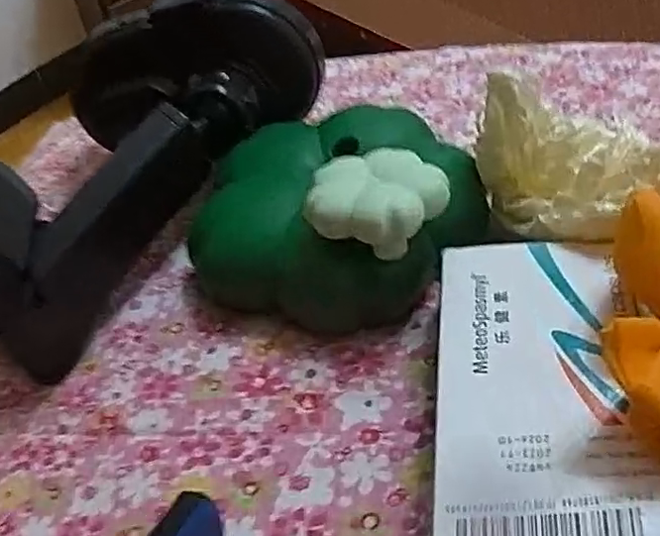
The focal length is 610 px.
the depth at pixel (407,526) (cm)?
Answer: Roughly 13.0 centimeters.
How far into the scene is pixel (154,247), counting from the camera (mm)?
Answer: Approximately 216 millimeters.
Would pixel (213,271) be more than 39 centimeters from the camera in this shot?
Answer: No
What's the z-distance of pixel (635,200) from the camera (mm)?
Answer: That's 116 millimeters.
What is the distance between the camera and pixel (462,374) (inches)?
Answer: Its depth is about 5.2 inches.
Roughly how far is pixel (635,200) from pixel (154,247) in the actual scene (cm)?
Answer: About 16.2 centimeters, straight-line.
